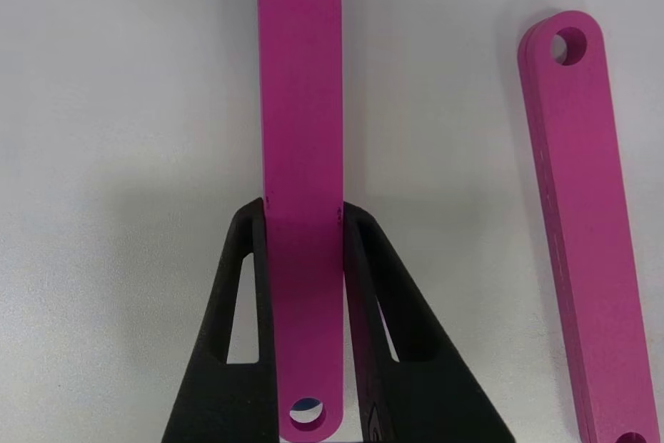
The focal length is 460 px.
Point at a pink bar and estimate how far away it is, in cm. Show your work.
Location: (300, 126)
Edge pixels: (264, 213), (343, 212)
Span in pixels = √((343 − 264)² + (213 − 212)²) = 79 px
Physical span ≈ 1.9 cm
Depth = focal length × physical span ÷ span in pixels = 460 × 1.9 ÷ 79 = 11.1 cm
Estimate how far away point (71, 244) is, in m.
0.126
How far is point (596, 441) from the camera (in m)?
0.128
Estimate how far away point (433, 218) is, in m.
0.125
